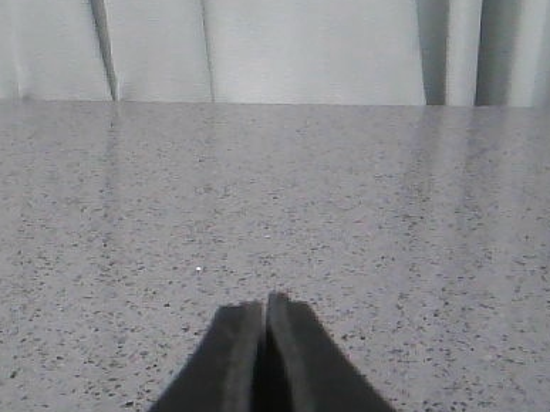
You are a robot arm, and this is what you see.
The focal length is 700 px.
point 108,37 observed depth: 585 mm
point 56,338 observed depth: 271 mm
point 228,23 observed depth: 589 mm
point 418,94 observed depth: 606 mm
